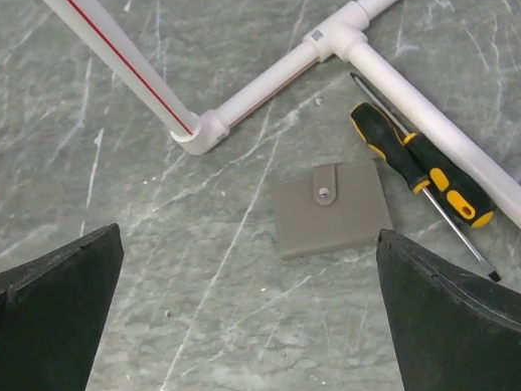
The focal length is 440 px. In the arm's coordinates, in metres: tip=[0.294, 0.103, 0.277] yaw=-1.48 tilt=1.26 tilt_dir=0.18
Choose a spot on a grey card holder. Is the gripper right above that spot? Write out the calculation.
Grey card holder: pixel (331, 209)
Spot straight below the gripper: (337, 309)
Gap right in the picture ≈ 0.001 m
Gap up in the picture ≈ 0.090 m
Picture right, in the arm's axes = (cos(yaw), sin(yaw)) = (cos(-1.48), sin(-1.48)) = (0.091, -0.996)
Picture up, in the arm's axes = (-sin(yaw), cos(yaw)) = (0.996, 0.091)
Move = gap right · picture right + gap up · picture up = 0.001 · (0.091, -0.996) + 0.090 · (0.996, 0.091) = (0.090, 0.007) m
New position = tip + move = (0.294, 0.103) + (0.090, 0.007) = (0.384, 0.110) m
Length of the move = √(0.090² + 0.007²) = 0.090 m
Lined up (within 0.02 m)? 0.090 ≥ 0.02, so no
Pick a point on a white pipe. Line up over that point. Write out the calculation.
White pipe: pixel (94, 20)
Spot straight below the gripper: (337, 309)
Gap right in the picture ≈ -0.120 m
Gap up in the picture ≈ 0.163 m
Picture right, in the arm's axes = (cos(yaw), sin(yaw)) = (cos(-1.48), sin(-1.48)) = (0.091, -0.996)
Picture up, in the arm's axes = (-sin(yaw), cos(yaw)) = (0.996, 0.091)
Move = gap right · picture right + gap up · picture up = -0.120 · (0.091, -0.996) + 0.163 · (0.996, 0.091) = (0.151, 0.134) m
New position = tip + move = (0.294, 0.103) + (0.151, 0.134) = (0.445, 0.237) m
Length of the move = √(0.151² + 0.134²) = 0.202 m
Lined up to begin with (within 0.02 m)? 0.202 ≥ 0.02, so no
